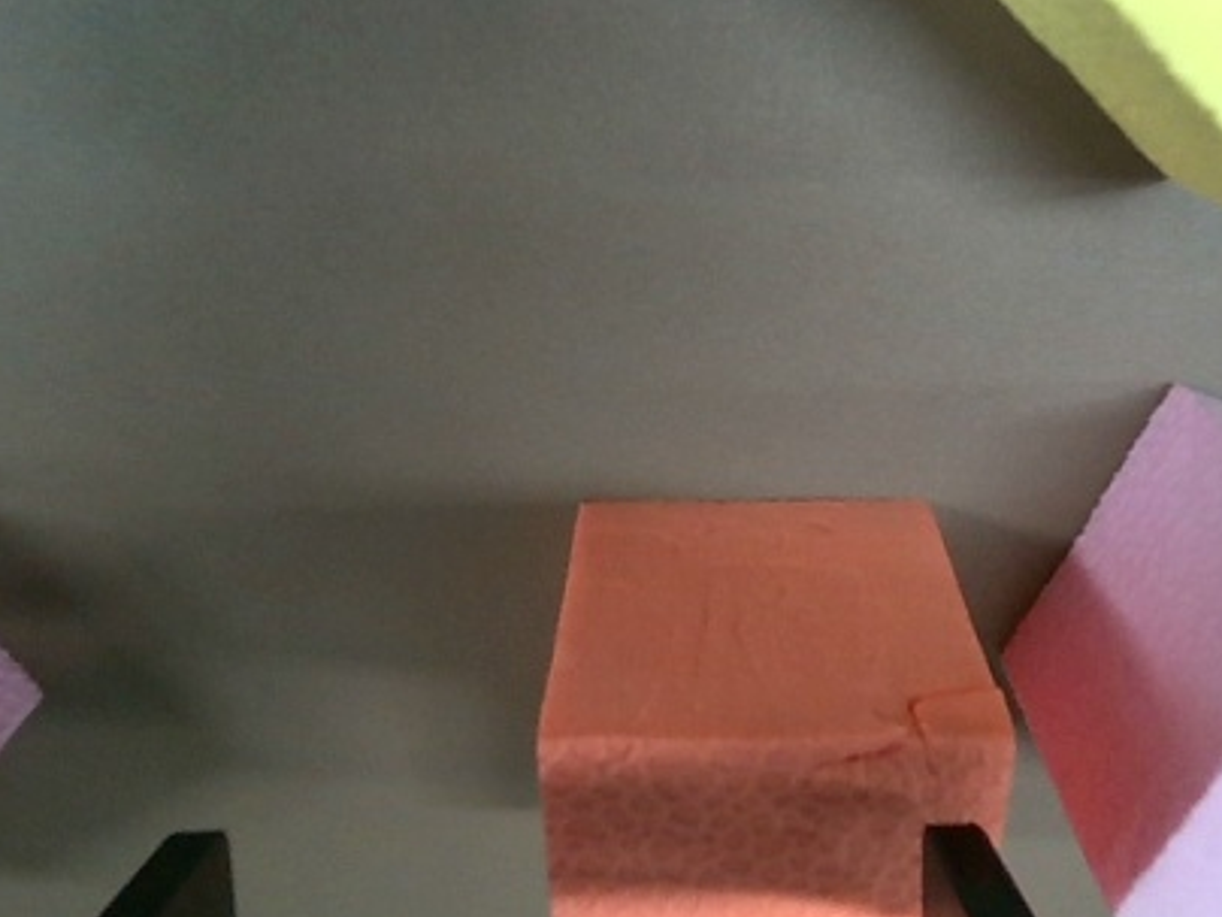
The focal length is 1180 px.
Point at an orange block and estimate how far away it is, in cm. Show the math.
Position in the image: (775, 700)
Edges: (542, 780), (1008, 780)
Size in the image = 1008 - 542 = 466 px
Physical size ≈ 5.8 cm
Depth = focal length · physical size / size in the image = 1180 · 5.8 / 466 = 14.7 cm
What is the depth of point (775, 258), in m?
0.18
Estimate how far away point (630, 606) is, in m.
0.17
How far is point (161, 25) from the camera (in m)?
0.17
